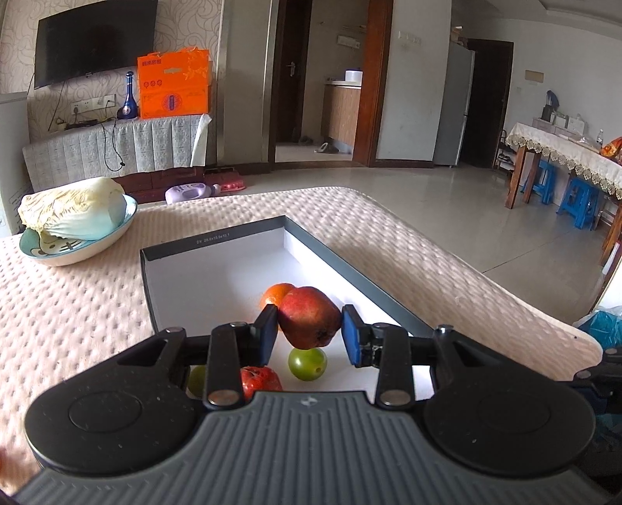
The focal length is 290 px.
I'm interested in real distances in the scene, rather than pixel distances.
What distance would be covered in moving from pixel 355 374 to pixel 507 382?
0.17 metres

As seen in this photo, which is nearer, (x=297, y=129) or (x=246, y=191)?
(x=246, y=191)

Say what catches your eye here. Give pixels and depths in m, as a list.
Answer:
- shallow white-lined dark-rimmed box (218, 242): 0.308 m
- dark red pomegranate-like fruit (309, 323): 0.139 m

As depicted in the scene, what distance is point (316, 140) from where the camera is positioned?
354.8 cm

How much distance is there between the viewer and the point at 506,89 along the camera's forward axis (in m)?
2.91

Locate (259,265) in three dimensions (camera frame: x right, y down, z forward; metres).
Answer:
(-0.056, 0.024, 0.321)

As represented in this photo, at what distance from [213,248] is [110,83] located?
1.99m

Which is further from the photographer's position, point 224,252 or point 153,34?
point 153,34

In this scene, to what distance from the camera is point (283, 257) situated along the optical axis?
33.8 cm

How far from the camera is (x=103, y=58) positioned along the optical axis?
123.1 cm

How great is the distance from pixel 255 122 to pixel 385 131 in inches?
48.32

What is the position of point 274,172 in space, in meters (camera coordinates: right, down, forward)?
(-0.291, -0.580, 2.302)

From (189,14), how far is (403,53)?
1849mm

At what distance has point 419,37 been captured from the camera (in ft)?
6.88

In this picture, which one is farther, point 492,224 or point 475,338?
point 492,224

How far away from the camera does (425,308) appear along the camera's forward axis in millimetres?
279

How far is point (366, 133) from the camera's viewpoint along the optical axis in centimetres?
254.3

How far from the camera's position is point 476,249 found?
4.881 feet
